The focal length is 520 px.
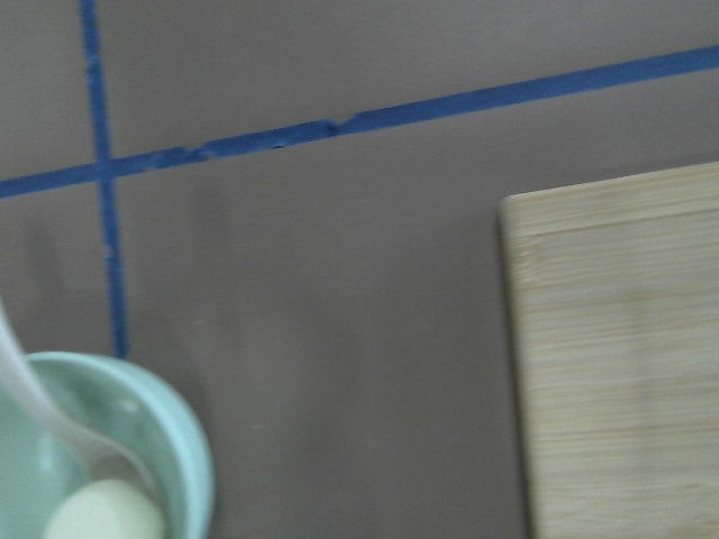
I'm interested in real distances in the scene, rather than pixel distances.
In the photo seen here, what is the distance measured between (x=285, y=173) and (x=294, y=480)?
159mm

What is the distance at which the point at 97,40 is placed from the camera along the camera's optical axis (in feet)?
0.936

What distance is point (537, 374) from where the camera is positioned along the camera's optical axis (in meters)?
0.233

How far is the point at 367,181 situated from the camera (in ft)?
0.858

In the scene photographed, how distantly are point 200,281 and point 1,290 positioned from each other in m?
0.122

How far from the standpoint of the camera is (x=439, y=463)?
0.257m

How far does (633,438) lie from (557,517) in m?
0.048

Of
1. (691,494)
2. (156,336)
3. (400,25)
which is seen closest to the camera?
(691,494)

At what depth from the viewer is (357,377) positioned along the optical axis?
0.263 metres

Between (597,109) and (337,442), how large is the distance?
0.676 ft

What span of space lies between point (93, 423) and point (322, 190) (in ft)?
0.562

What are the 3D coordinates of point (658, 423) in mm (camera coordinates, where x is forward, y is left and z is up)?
(225, -129, -68)

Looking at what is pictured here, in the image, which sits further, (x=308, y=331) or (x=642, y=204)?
(x=308, y=331)

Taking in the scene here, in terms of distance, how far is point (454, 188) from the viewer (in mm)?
255

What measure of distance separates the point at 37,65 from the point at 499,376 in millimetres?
302

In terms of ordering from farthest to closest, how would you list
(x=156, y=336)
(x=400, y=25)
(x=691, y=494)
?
1. (x=156, y=336)
2. (x=400, y=25)
3. (x=691, y=494)

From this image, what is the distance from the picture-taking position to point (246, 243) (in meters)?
0.272

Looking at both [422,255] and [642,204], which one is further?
[422,255]

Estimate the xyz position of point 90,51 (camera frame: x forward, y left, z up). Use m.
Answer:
(0.286, 0.149, 0.120)

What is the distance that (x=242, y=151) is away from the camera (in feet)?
0.892

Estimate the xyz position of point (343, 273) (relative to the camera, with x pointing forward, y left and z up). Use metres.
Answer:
(0.264, 0.009, -0.003)

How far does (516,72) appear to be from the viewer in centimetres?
25.0
